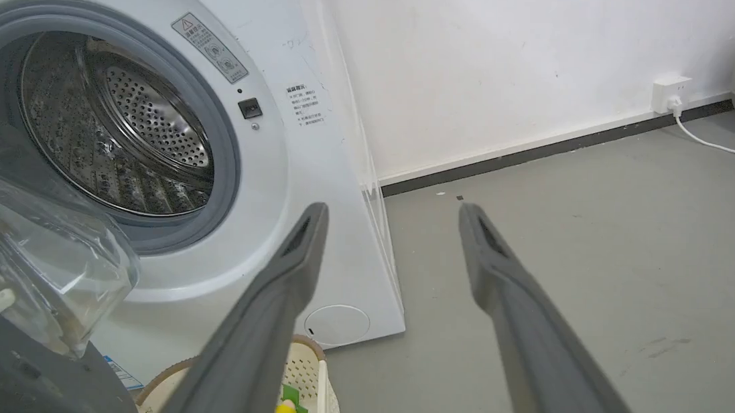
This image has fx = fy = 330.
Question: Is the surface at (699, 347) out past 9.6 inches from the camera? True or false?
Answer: True

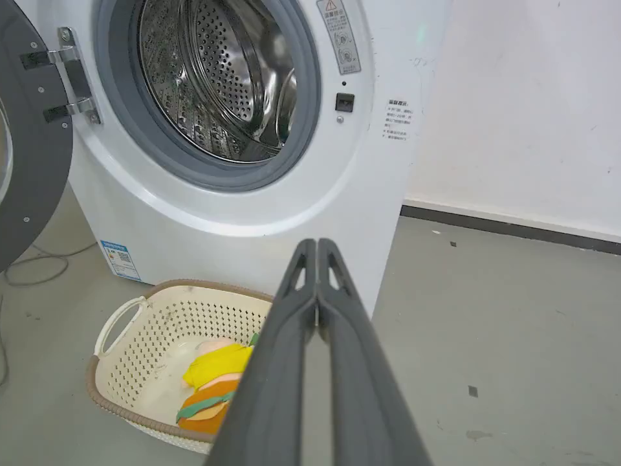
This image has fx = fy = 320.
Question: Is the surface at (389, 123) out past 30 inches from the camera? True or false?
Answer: False

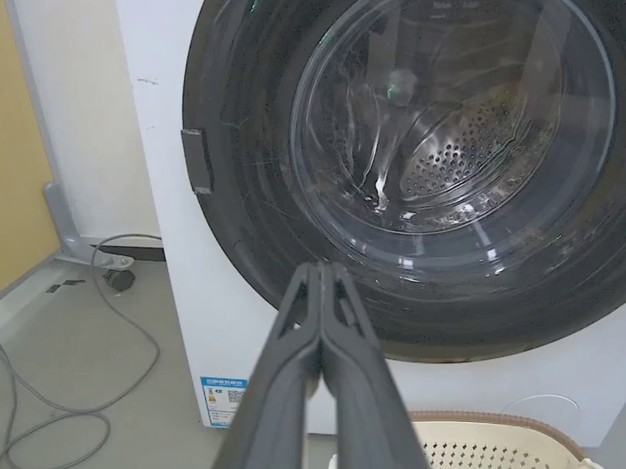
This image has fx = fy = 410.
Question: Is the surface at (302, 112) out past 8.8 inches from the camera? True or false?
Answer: True

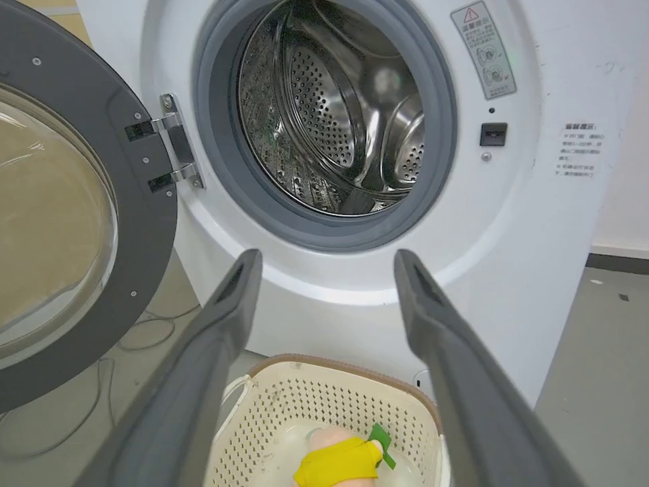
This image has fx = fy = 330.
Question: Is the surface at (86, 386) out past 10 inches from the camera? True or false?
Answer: True

